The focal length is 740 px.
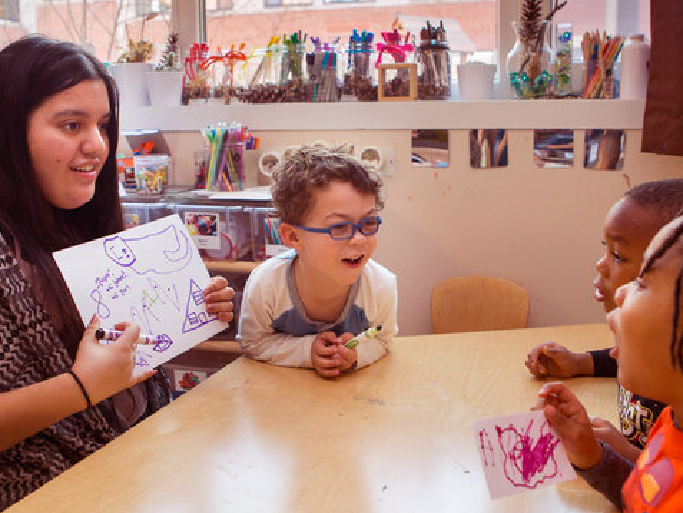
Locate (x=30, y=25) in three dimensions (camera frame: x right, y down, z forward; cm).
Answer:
(-157, -117, 379)

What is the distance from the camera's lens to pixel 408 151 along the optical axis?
2730 mm

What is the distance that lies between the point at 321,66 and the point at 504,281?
107cm

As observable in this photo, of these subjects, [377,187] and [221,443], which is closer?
[221,443]

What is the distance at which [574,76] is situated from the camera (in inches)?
104

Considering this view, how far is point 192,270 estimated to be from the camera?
4.87ft

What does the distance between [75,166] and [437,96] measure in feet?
5.27

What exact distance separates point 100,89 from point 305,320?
62 cm

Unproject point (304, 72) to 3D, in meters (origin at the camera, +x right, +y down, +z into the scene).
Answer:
(-0.14, -0.72, 2.90)

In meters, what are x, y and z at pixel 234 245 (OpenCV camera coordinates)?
(-0.39, -0.04, 2.71)

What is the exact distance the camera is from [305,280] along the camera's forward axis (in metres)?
1.64

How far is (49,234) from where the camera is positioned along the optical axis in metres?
1.41

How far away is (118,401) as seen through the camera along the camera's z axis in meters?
1.49

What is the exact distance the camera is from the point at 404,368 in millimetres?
1523

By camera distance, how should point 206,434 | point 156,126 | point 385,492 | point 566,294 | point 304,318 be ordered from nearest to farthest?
point 385,492, point 206,434, point 304,318, point 566,294, point 156,126

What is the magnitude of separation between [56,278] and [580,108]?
71.9 inches

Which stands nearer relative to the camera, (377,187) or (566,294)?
(377,187)

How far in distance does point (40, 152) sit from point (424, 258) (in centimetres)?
166

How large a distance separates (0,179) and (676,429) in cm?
117

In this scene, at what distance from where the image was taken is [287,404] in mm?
1356

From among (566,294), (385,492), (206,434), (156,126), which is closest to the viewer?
(385,492)

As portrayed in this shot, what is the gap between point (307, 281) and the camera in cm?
164
